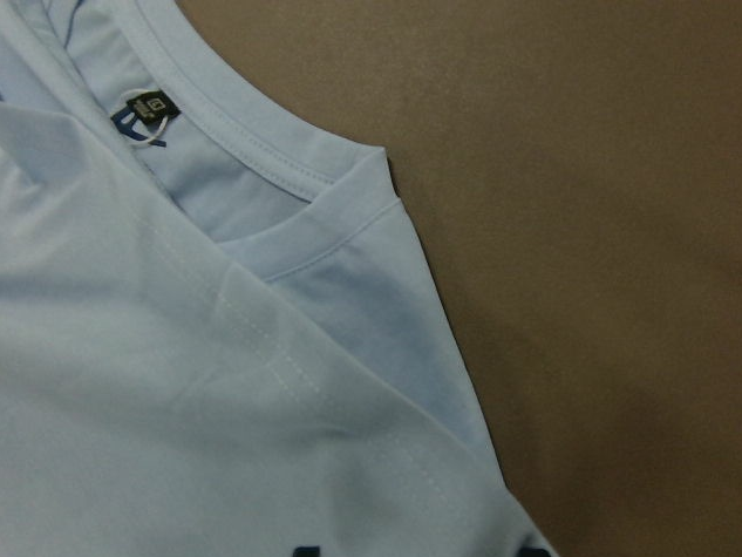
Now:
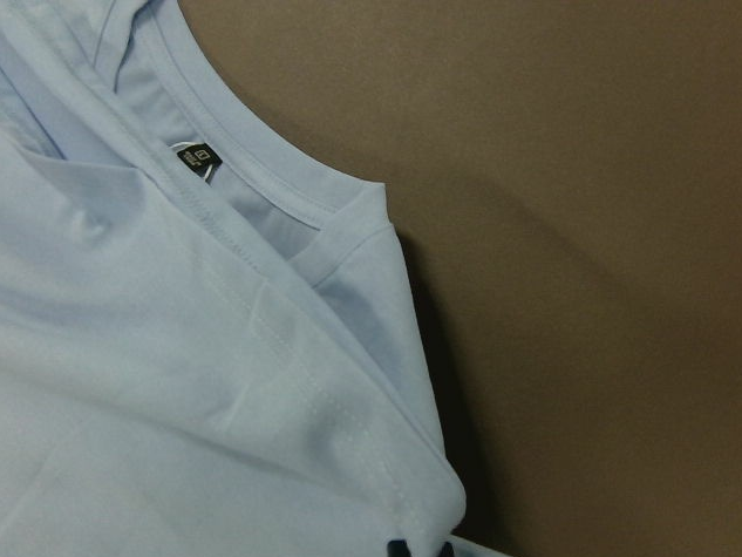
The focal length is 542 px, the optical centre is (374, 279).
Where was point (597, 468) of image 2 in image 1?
out of view
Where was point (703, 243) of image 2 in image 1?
out of view
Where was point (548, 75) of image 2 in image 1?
out of view
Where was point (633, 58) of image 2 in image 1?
out of view
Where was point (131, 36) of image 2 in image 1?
out of view
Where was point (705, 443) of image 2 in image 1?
out of view
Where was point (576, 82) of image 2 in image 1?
out of view
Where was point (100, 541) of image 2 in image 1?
out of view
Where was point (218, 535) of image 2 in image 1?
out of view
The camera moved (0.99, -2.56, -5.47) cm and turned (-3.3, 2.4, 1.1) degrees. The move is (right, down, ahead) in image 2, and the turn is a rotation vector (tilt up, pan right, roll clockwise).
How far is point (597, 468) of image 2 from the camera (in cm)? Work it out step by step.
In image 1: out of view, so can't triangulate
Depth ≈ 19.8 cm
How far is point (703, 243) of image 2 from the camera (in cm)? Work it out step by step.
In image 1: out of view, so can't triangulate
Depth ≈ 19.7 cm
